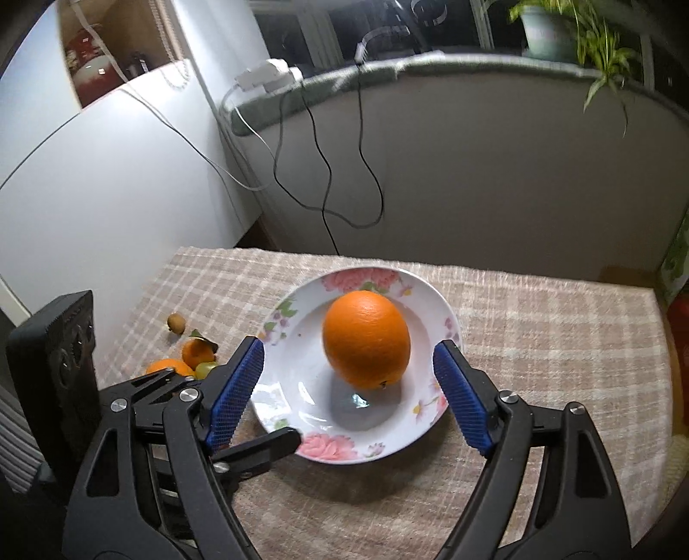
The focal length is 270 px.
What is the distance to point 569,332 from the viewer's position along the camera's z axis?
0.174 m

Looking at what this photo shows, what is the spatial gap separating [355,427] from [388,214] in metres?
0.500

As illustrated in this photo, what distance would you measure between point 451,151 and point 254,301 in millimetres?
417

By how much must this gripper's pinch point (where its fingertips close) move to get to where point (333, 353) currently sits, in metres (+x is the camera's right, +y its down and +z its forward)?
(-0.010, 0.019, 0.044)

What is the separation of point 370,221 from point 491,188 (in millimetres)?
289

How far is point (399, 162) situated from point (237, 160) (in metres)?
0.427

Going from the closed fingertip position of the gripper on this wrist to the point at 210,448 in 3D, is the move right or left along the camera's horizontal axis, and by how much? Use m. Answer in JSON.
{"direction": "left", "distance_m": 0.041}

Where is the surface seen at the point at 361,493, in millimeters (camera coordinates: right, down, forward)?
(11, 162, 144)

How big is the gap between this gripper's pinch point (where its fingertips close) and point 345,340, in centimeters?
4.2

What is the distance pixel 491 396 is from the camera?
7.2 cm

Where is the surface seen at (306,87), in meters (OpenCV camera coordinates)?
(-0.078, -0.359, 0.421)

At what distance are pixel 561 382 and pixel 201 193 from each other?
720mm

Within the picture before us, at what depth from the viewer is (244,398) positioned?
0.289 feet

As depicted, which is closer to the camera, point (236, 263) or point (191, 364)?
point (191, 364)

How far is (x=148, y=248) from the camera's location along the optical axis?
442mm

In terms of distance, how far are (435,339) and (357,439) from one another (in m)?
0.096

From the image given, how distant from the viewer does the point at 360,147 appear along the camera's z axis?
1.543 feet

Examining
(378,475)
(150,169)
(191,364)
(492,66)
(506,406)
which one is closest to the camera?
(506,406)

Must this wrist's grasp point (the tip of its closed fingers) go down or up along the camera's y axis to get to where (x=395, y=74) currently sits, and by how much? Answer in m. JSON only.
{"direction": "up", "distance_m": 0.366}

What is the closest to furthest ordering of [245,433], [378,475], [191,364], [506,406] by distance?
[506,406] < [378,475] < [245,433] < [191,364]

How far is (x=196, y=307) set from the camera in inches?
13.35

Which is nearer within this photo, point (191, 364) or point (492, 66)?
point (191, 364)

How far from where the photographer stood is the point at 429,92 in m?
0.358

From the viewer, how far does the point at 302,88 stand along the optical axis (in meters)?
0.426

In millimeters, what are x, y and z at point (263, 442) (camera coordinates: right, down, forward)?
(-41, 83, 106)

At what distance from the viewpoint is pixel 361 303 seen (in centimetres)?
18.1

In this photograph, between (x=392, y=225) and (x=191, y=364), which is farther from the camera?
(x=392, y=225)
